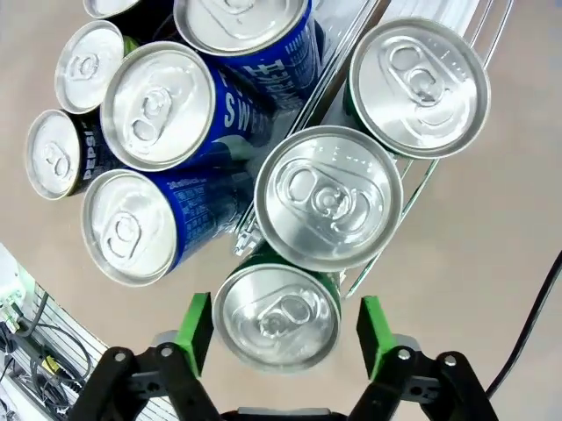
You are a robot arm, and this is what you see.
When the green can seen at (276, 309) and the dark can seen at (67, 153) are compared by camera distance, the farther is the dark can.
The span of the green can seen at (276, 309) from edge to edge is 5.1cm.
